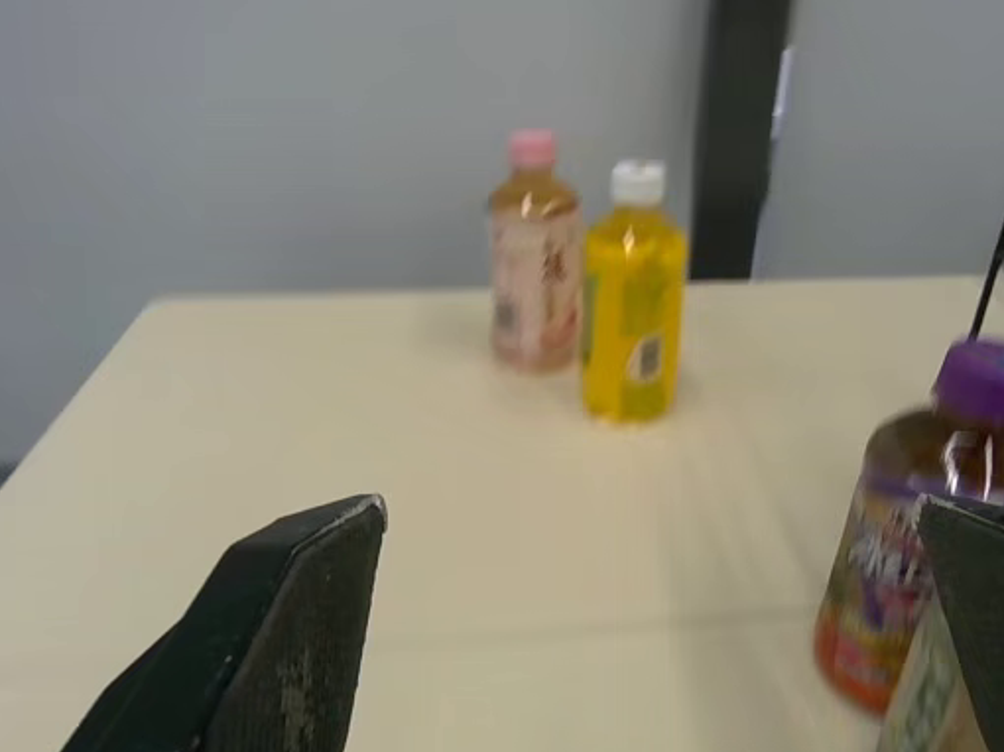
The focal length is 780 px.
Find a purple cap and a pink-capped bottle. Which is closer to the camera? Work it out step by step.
Purple cap: at (987, 382), depth ≈ 24.2 cm
Pink-capped bottle: at (536, 237), depth ≈ 48.5 cm
Compare the depths: 24.2 < 48.5
Closer to the camera: purple cap
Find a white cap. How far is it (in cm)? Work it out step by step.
Position in the image: (636, 186)
Opposite edges: (611, 183), (664, 183)
Size in the image = 664 - 611 = 53 px
True size ≈ 2.9 cm
Depth = focal length * true size / size in the image = 780 * 2.9 / 53 = 42.7 cm
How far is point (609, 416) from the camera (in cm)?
48.5
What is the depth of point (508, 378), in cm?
53.4
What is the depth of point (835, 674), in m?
0.318
